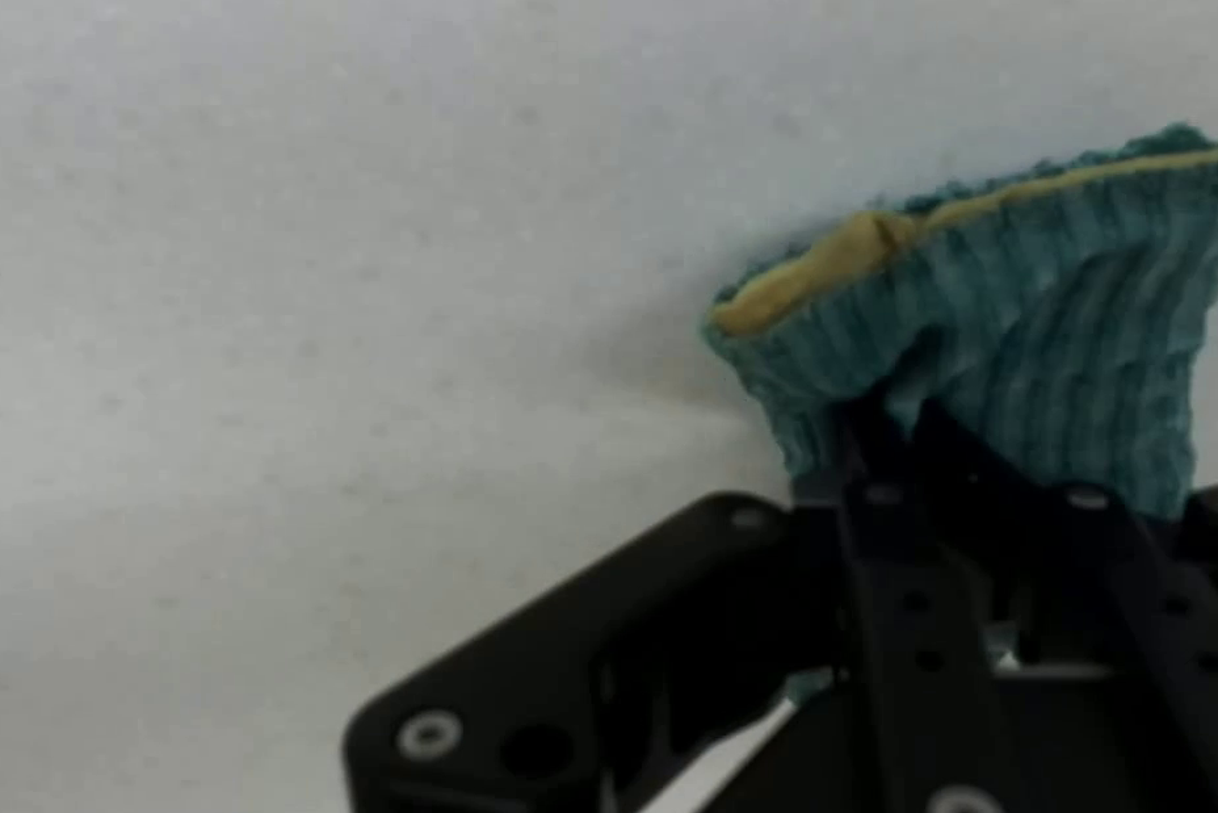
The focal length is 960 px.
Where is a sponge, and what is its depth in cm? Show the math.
Location: (1067, 334)
Edges: (741, 275), (1207, 326)
Span in pixels = sqrt((1207 - 741)**2 + (326 - 275)**2) = 469 px
Physical span ~ 7.1 cm
Distance = focal length * physical span / span in pixels = 960 * 7.1 / 469 = 14.5 cm
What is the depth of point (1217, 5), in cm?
14.0
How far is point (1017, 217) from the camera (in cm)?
13.6
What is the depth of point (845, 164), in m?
0.152
